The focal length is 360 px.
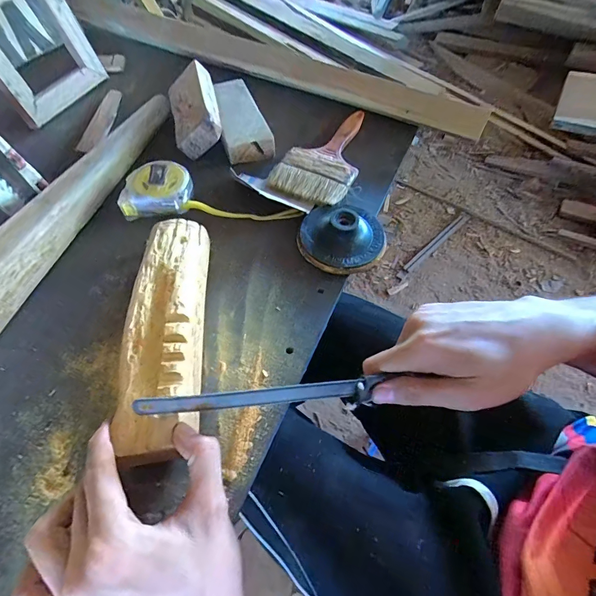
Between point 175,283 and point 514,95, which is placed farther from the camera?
point 514,95

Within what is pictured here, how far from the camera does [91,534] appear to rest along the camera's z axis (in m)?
0.189

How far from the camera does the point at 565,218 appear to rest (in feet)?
4.521

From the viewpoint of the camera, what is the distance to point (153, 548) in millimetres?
189

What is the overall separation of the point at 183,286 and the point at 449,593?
1.225ft

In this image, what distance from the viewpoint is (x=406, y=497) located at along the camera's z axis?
15.66 inches

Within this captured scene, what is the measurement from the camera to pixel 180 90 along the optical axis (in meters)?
0.467

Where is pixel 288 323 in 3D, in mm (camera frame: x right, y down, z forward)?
(-9, 24, 332)

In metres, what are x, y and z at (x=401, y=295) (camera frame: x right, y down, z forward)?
(0.352, -0.008, 1.227)

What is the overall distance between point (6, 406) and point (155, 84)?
48.8 cm

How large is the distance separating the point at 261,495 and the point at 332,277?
24.8 cm

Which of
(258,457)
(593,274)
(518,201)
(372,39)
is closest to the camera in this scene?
(258,457)

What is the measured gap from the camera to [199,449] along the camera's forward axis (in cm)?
21.9

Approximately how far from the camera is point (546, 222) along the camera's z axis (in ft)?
4.527

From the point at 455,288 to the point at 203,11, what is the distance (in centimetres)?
197.5

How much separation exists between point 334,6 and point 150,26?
6.929 ft

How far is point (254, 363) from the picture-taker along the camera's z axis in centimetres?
31.0

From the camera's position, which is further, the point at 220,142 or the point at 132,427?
the point at 220,142

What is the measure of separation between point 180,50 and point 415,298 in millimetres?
959

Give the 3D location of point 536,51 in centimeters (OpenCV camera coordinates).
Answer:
(113.6, -117.2, 170.8)

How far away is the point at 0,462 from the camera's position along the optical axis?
0.267m

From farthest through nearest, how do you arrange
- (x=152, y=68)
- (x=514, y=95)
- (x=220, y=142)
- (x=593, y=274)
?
1. (x=514, y=95)
2. (x=593, y=274)
3. (x=152, y=68)
4. (x=220, y=142)

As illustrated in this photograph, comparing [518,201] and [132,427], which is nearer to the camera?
[132,427]
